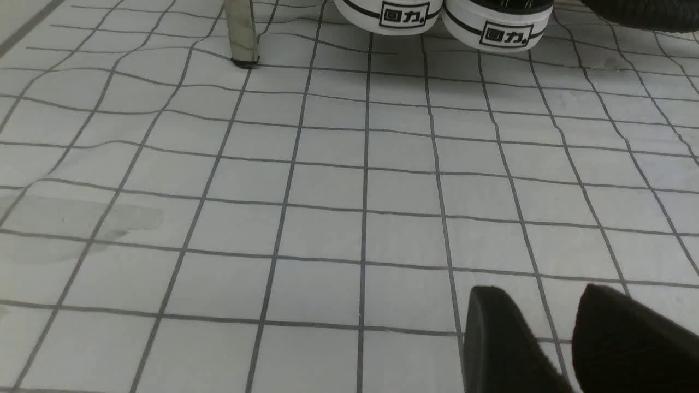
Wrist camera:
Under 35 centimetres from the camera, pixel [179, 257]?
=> yes
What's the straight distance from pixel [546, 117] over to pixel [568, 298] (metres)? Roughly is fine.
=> 0.17 metres
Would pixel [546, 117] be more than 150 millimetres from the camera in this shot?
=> yes
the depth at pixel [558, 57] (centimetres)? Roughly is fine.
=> 45 centimetres
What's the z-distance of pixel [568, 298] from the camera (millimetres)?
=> 260 millimetres
